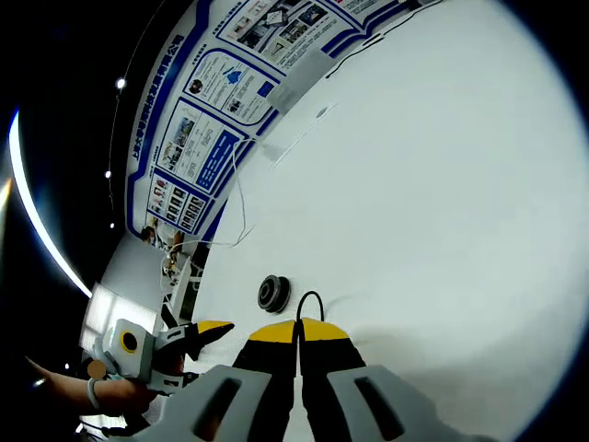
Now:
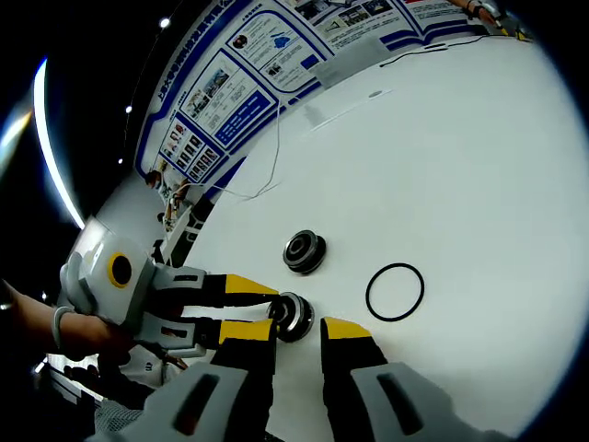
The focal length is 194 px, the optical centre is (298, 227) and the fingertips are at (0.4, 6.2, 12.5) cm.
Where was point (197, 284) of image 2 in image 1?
[182, 335]
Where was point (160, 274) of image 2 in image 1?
[158, 340]
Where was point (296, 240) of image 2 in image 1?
[264, 286]
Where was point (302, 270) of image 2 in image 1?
[275, 309]
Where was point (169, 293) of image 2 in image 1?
[166, 348]
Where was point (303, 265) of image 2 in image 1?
[273, 306]
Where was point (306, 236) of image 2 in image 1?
[270, 280]
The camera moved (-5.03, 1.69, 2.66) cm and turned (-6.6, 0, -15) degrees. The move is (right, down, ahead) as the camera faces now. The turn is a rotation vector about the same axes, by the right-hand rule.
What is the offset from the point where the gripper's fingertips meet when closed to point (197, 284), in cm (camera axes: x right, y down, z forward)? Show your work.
Match in image 1: (182, 335)
Lens distortion: too large to triangulate
Depth by eye ≈ 14.9 cm
Right of the camera ≈ -8.8 cm
Down from the camera ≈ 5.1 cm
Offset = (right, down, depth) - fingertips = (-8.8, 5.1, 14.9) - (0.4, 6.2, 12.5) = (-9.2, -1.1, 2.4) cm
Between the fingers? no
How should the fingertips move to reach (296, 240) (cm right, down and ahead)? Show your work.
Match in image 1: (264, 286)
Lens distortion: small
Without the rotation = (264, 286) rotated by (6.6, 0, 15) degrees = (254, 252)
Disparity in x = 254 - 296 = -42 px
Pixels from centre = 254 - 298 = -44 px
Depth = (focal length * move right - pixels from centre * move ahead) / disparity = (194 * (-5.03) - (-44) * 2.66) / (-42) = (-975.82 - (-117.04)) / (-42) = -858.78 / (-42) = 20.4 cm
Right of the camera = (x - centre x) * depth / focal length = (296 - 298) * 20.4 / 194 = -0.2 cm
Down from the camera = (y - centre y) * depth / focal length = (240 - 227) * 20.4 / 194 = 1.4 cm
Offset = (right, down, depth) - fingertips = (-0.2, 1.4, 20.4) - (0.4, 6.2, 12.5) = (-0.6, -4.8, 7.9) cm
Between the fingers? no
